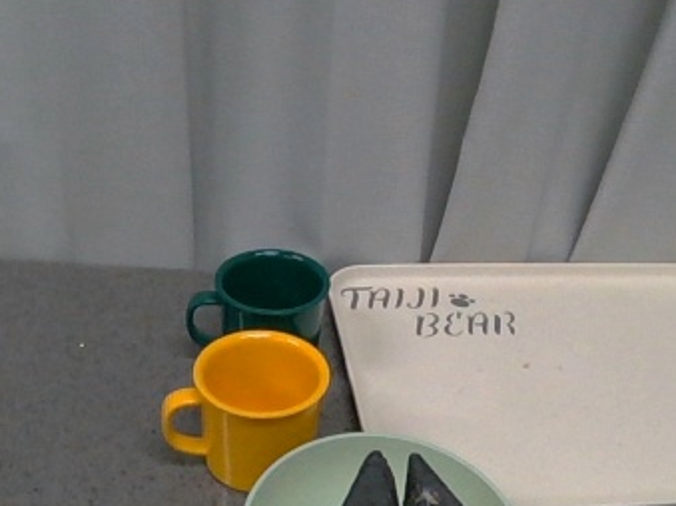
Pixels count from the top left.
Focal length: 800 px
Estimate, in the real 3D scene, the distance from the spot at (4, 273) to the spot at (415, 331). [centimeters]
33.7 centimeters

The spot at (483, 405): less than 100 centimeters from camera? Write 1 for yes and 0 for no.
1

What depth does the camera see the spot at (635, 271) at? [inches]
27.1 inches

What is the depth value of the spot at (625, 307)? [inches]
25.7 inches

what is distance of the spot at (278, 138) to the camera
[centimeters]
61.3 centimeters

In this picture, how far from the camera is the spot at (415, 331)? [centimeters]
60.2 centimeters

